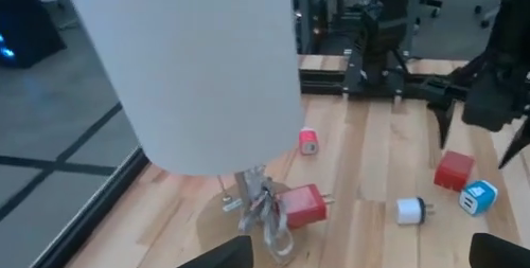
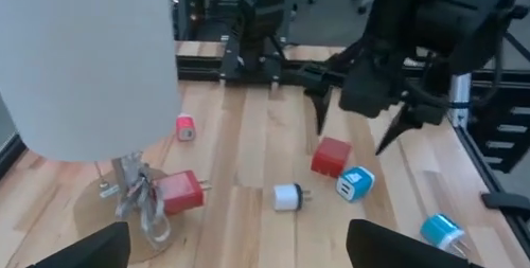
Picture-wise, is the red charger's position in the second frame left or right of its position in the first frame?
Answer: left
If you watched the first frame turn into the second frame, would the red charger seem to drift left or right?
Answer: left
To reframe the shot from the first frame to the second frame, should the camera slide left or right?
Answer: right
